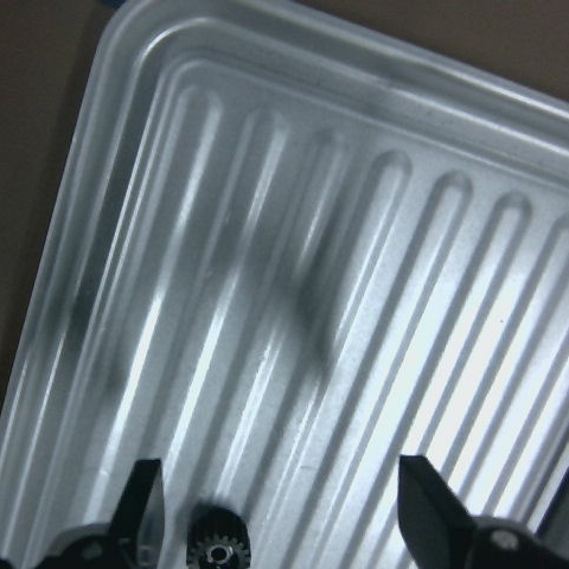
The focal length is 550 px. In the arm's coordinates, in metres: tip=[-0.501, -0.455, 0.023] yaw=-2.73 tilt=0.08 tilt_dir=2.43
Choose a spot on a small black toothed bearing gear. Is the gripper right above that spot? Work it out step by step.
Small black toothed bearing gear: at (218, 538)
Going straight down, the gripper lands at: (272, 447)
Offset right in the picture ≈ -0.018 m
Offset up in the picture ≈ -0.027 m
Picture right, in the arm's axes = (cos(yaw), sin(yaw)) = (cos(-2.73), sin(-2.73)) = (-0.916, -0.400)
Picture up, in the arm's axes = (-sin(yaw), cos(yaw)) = (0.400, -0.916)
Move = offset right · picture right + offset up · picture up = -0.018 · (-0.916, -0.400) + (-0.027) · (0.400, -0.916) = (0.006, 0.032) m
Target = tip + move = (-0.501, -0.455) + (0.006, 0.032) = (-0.495, -0.423) m
Distance to move = √(0.006² + 0.032²) = 0.033 m
Lined up (within 0.02 m)? 0.033 ≥ 0.02, so no
